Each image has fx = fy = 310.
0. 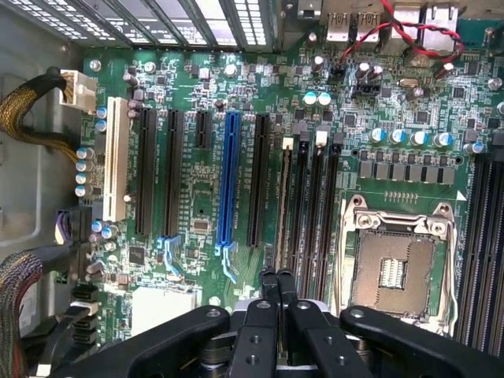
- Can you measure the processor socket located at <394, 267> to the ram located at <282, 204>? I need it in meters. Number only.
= 0.09
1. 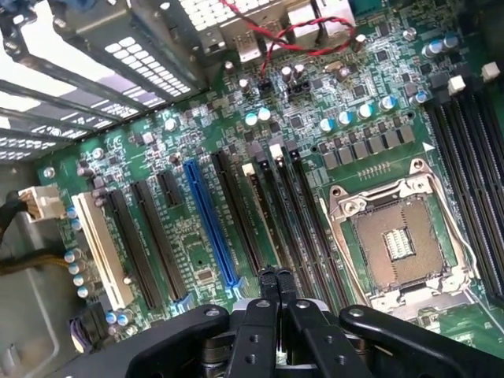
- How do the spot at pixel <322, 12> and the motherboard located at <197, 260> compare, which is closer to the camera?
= spot at pixel <322, 12>
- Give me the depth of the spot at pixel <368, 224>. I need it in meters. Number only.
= 0.21
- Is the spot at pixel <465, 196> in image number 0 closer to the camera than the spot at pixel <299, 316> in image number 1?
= no
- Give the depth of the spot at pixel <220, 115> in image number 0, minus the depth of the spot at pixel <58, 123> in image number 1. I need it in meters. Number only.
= 0.03
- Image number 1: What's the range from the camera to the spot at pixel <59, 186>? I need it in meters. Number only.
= 0.23
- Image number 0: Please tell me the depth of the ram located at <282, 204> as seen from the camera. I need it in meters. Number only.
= 0.21
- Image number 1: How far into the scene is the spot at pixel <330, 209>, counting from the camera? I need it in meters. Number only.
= 0.21
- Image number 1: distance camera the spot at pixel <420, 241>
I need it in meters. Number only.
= 0.21
